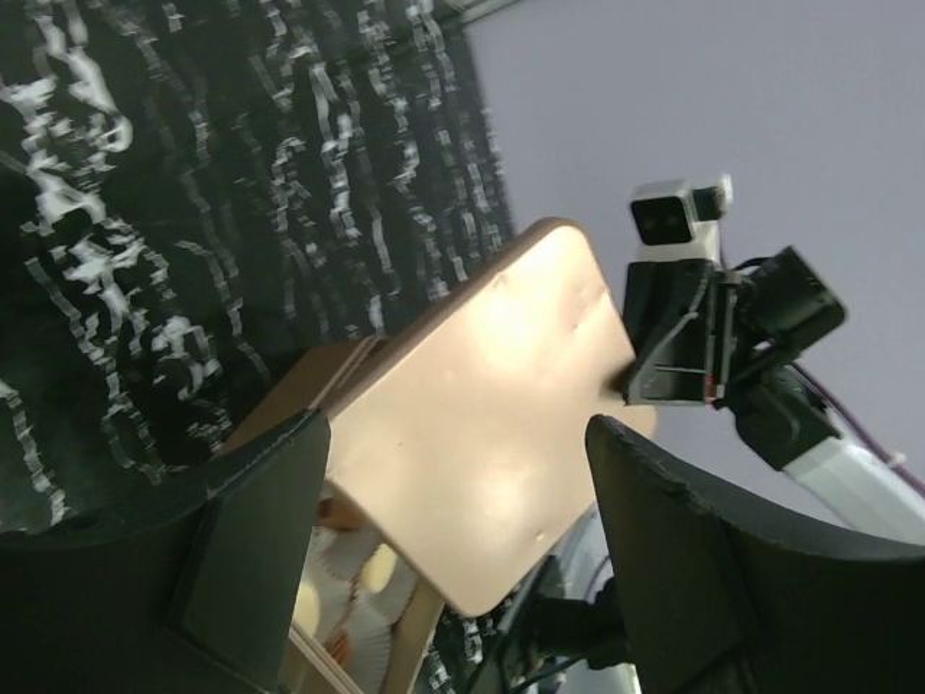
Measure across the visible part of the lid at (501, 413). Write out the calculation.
Actual size ≈ 17.8 cm
Endpoints: (383, 532), (612, 303)
Size in the image = √((612 − 383)² + (532 − 303)²) = 324 px
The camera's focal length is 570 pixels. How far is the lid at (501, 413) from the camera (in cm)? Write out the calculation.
Depth = focal length × actual size ÷ size in the image = 570 × 17.8 ÷ 324 = 31.3 cm
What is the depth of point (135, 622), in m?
0.062
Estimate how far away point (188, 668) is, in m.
0.076
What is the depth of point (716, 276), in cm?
38.5
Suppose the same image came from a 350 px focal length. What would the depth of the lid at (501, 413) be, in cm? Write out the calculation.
Depth = focal length × actual size ÷ size in the image = 350 × 17.8 ÷ 324 = 19.2 cm
